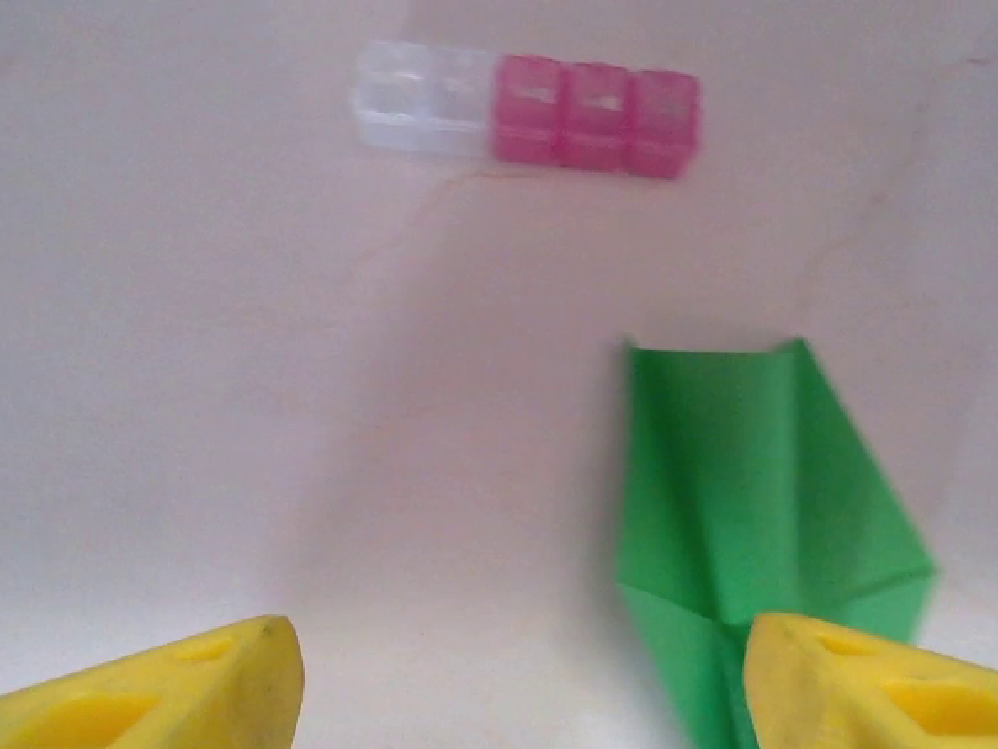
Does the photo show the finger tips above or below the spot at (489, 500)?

below

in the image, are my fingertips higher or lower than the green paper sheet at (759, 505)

lower

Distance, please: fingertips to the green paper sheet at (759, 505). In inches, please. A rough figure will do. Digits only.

6

